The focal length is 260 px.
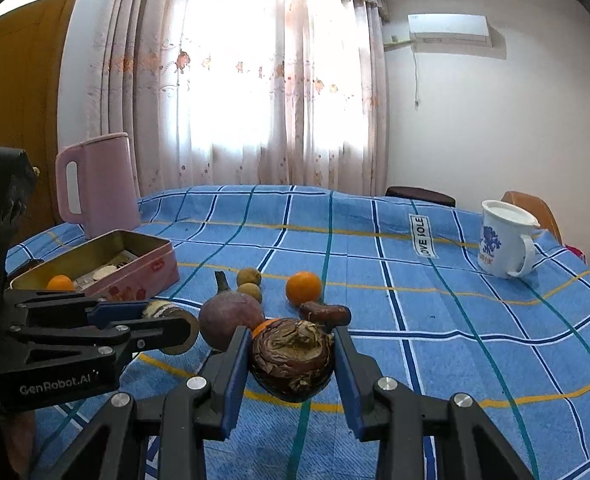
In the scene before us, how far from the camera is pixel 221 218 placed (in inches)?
18.85

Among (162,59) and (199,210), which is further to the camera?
(162,59)

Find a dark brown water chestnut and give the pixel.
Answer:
(292, 362)

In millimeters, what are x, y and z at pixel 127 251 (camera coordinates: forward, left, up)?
(342, 257, -12)

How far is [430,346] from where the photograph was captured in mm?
180

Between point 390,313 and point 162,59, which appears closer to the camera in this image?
point 390,313

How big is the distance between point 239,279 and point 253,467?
188 mm

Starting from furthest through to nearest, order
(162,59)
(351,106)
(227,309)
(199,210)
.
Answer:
(351,106) → (162,59) → (199,210) → (227,309)

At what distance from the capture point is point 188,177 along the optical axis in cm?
114.1

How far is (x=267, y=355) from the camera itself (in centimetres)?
9.8

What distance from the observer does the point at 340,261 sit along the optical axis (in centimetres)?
33.5

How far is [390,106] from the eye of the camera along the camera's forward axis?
7.379 feet

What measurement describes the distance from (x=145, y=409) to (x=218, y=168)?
137.0 centimetres

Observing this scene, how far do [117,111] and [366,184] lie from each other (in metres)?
1.98

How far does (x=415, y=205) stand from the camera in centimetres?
43.3

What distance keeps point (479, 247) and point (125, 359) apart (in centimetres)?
44.8

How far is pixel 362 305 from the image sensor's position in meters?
0.24

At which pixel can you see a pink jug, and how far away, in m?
[95,185], 0.404 m

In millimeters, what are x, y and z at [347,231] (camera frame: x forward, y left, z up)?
(424, -86, 15)
